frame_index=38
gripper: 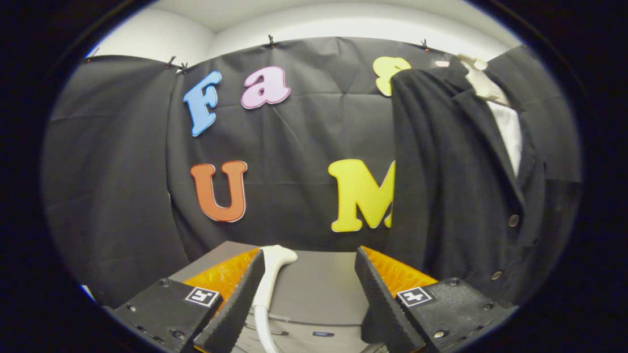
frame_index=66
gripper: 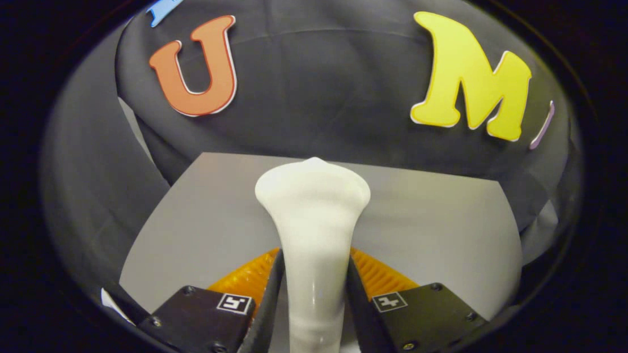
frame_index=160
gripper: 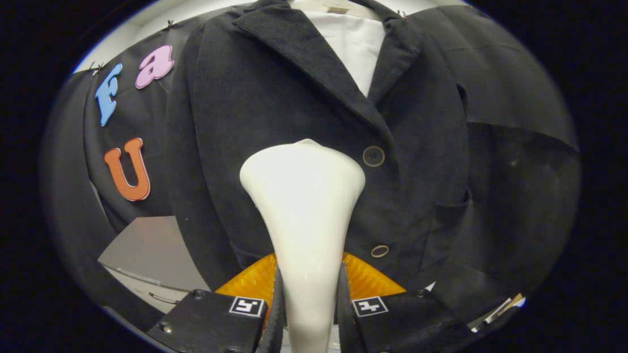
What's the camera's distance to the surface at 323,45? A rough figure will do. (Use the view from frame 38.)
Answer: The camera is 63 centimeters from the surface at 323,45.
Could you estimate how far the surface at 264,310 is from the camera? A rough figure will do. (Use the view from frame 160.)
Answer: Roughly 6 centimeters.
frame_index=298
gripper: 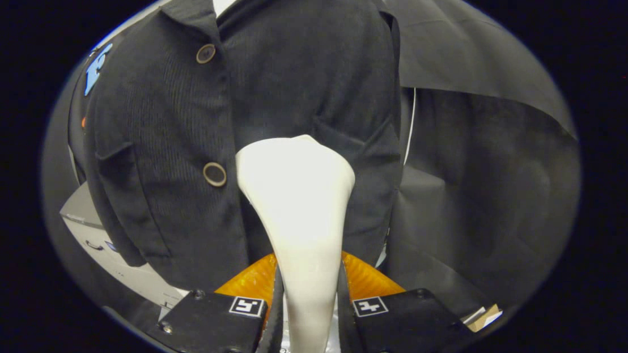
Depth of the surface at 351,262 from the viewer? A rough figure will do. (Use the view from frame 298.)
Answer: It's roughly 12 centimeters from the lens.
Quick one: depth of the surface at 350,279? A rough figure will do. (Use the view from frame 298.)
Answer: 10 centimeters.
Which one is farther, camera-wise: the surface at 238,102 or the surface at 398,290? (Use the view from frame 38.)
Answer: Probably the surface at 238,102.
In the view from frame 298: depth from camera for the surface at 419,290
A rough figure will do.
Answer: The camera is 6 centimeters from the surface at 419,290.
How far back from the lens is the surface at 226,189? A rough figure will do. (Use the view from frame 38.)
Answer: That's 72 centimeters.
